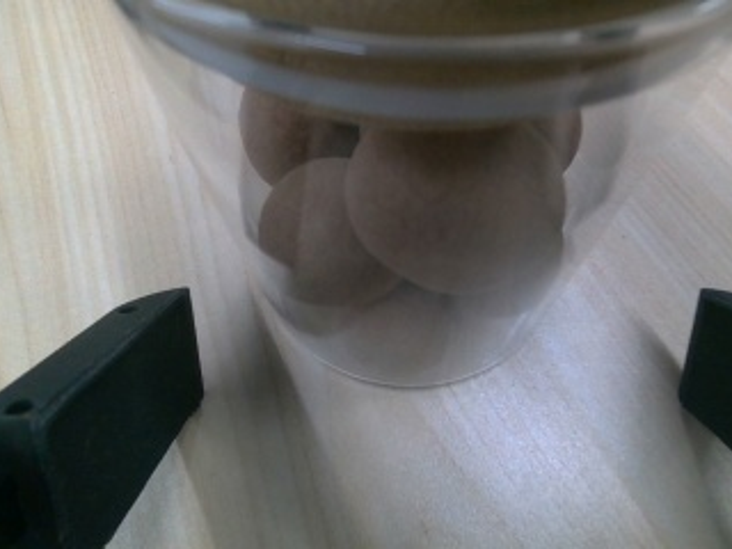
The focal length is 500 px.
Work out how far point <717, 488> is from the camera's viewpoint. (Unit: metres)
0.108 metres.

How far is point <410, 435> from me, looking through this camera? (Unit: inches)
4.7 inches.

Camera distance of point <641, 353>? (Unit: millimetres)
124 millimetres.

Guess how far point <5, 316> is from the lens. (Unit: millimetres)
140 millimetres.

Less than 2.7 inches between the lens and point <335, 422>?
No.

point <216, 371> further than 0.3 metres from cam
No.

